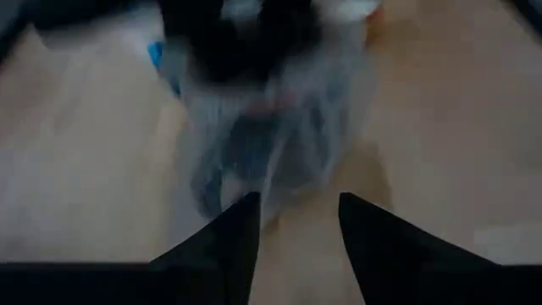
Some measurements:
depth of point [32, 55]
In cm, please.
That's 40.1cm.

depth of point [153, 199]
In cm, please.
That's 23.3cm.

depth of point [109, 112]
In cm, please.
That's 30.3cm.

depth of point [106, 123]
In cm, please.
That's 29.5cm.

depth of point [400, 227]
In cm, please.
That's 7.3cm.

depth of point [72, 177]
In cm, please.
That's 26.3cm.

